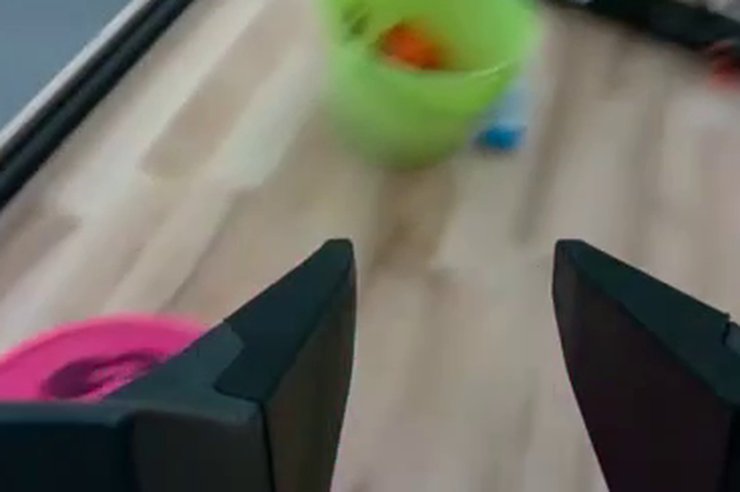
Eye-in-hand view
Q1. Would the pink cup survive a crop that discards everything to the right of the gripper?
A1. yes

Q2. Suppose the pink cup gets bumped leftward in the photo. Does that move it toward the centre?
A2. no

